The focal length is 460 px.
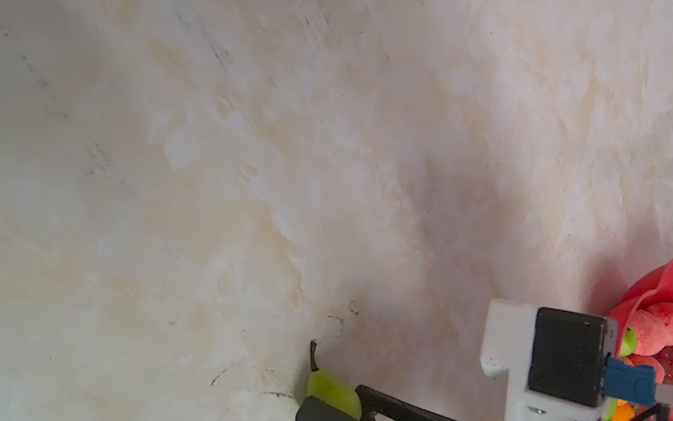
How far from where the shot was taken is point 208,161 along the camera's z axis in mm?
209

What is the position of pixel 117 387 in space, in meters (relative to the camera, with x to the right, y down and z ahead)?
(-0.091, 0.070, 0.196)

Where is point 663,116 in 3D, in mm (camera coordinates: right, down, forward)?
(339, -91, 455)

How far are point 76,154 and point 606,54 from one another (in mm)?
395

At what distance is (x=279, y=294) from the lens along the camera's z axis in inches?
9.20

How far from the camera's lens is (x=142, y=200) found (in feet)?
0.645

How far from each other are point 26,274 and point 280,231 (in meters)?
0.101

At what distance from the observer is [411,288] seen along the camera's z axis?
0.283m

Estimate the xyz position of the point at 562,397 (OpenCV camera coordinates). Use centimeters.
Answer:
(8.3, 6.4, 15.7)

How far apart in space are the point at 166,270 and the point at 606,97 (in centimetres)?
37.7

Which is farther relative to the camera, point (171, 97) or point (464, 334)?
point (464, 334)

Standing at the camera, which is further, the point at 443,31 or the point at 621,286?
the point at 621,286

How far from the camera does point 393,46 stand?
0.258 m

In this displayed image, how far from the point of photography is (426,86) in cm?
27.4

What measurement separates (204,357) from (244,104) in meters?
0.110

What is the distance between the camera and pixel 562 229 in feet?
1.218

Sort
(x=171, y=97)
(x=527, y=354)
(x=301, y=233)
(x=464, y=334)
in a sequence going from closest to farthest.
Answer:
(x=527, y=354) → (x=171, y=97) → (x=301, y=233) → (x=464, y=334)

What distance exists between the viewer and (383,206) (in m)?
0.265

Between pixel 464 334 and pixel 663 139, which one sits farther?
pixel 663 139

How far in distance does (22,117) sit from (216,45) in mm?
76

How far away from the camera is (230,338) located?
0.727ft

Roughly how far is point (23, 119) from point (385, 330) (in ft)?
0.647

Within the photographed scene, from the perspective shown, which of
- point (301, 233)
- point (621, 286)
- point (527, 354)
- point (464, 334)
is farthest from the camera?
point (621, 286)
